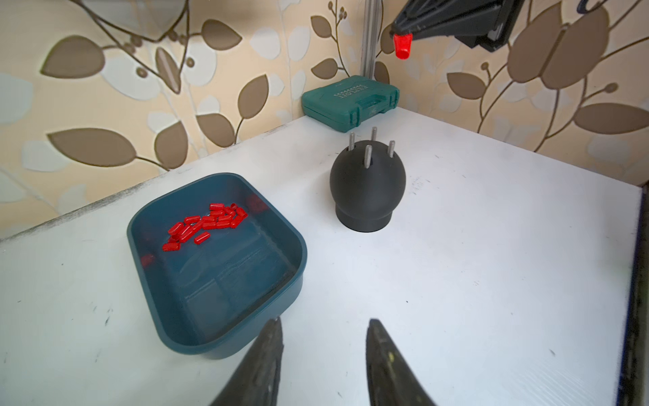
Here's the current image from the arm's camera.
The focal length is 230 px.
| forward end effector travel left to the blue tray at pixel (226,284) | 16.6cm. |
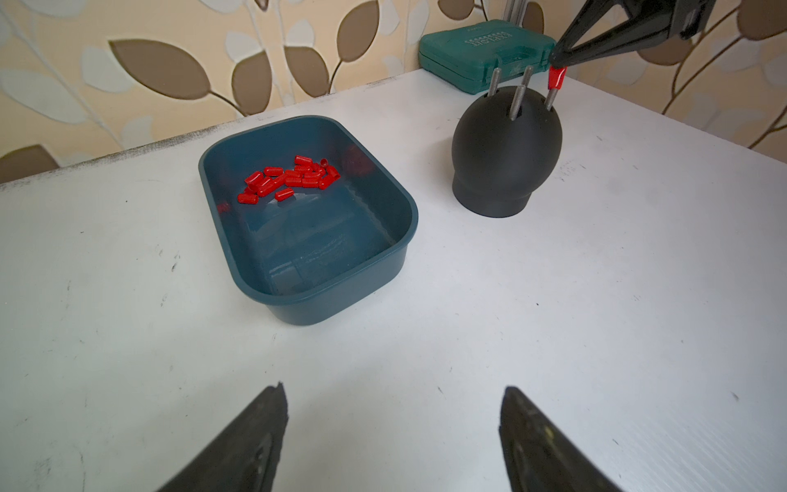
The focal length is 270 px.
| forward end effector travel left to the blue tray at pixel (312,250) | 20.6cm. |
